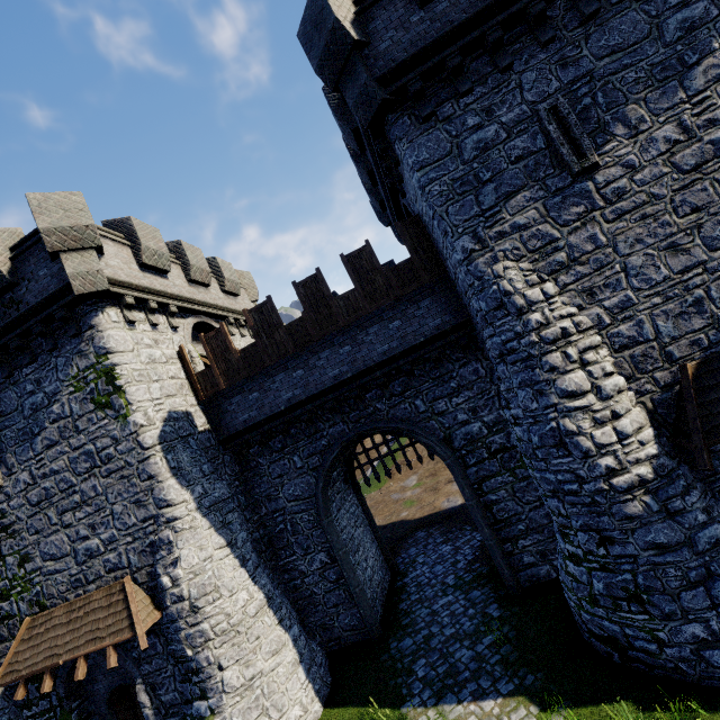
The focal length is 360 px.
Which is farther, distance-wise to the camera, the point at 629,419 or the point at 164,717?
the point at 164,717

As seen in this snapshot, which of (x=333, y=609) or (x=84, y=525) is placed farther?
(x=333, y=609)

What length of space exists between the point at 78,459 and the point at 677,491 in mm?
15671

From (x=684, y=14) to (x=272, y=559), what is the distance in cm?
1862

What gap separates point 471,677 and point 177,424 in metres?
11.0

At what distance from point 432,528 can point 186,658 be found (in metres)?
12.4

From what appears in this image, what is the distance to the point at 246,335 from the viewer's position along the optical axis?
18.8 meters

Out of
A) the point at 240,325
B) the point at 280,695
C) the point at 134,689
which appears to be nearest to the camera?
the point at 280,695

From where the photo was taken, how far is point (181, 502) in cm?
1065

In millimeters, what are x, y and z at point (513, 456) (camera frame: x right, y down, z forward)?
(4912, 3077, 11516)

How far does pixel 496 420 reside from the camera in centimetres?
1162

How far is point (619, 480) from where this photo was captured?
7344 mm

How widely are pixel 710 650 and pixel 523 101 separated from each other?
11918mm

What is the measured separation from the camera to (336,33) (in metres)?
8.58

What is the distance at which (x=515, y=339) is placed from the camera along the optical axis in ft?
27.4

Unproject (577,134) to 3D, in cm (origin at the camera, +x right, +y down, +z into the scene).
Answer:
(488, -506, 808)

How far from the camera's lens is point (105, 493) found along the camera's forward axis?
11.0 m

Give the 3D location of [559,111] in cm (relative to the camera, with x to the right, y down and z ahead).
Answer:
(455, -565, 820)

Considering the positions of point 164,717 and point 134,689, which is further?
point 134,689

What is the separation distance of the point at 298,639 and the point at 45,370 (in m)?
11.7

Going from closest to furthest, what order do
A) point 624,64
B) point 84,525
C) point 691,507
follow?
point 691,507
point 624,64
point 84,525

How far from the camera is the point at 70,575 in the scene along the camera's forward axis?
11227 millimetres

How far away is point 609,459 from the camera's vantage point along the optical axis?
292 inches
